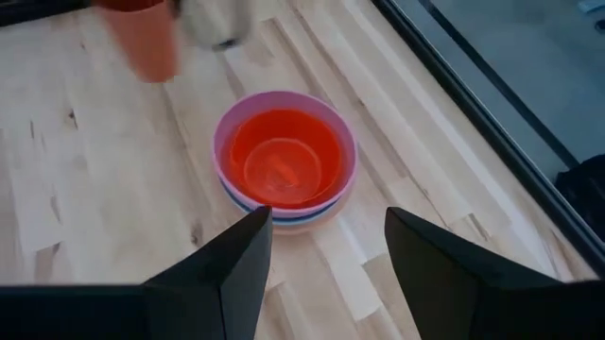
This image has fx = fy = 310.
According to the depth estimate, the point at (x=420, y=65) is 52.5cm from the camera.
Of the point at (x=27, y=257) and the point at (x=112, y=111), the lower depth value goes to the point at (x=27, y=257).
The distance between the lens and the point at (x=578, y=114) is 155.8cm.
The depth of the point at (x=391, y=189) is 42.8cm.
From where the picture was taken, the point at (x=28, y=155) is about 40.5cm away.
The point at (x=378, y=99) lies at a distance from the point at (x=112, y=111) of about 40.0cm.
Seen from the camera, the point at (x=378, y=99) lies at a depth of 48.8cm.
